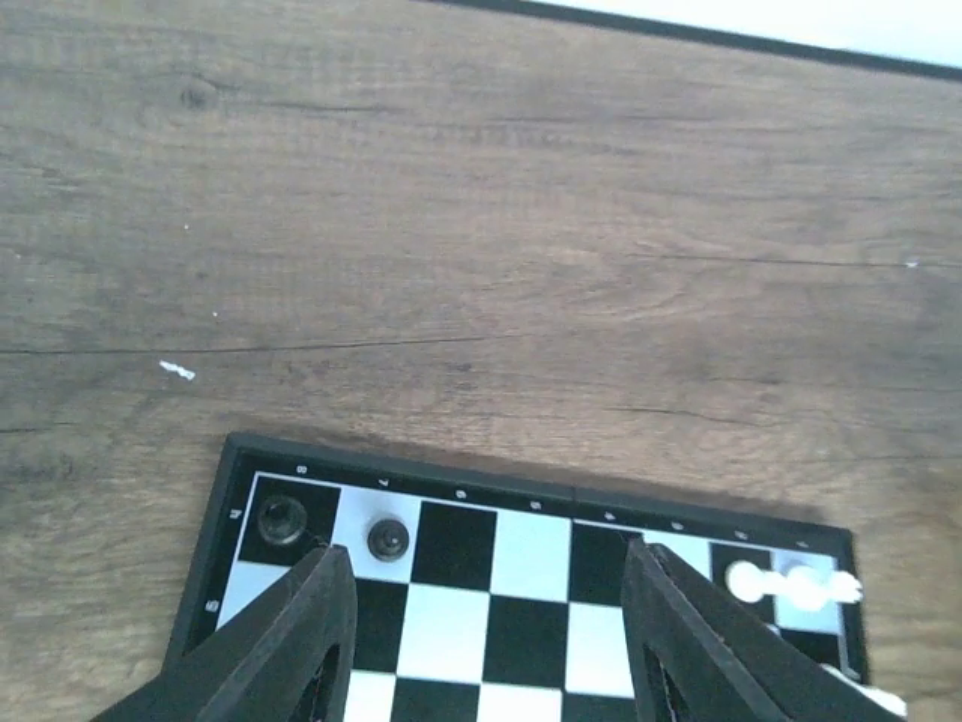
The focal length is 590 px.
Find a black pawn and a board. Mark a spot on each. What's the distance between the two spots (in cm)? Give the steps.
Black pawn: at (388, 540), depth ≈ 22.3 cm
Board: at (492, 623), depth ≈ 22.5 cm
Gap across the image ≈ 5.1 cm
Depth gap = 22.5 − 22.3 = 0.2 cm
Straight-line distance = √(gap across the image² + depth gap²) = √(5.1² + 0.2²) = 5.1 cm
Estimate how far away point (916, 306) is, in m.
0.36
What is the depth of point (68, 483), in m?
0.22
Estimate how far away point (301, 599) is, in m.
0.07
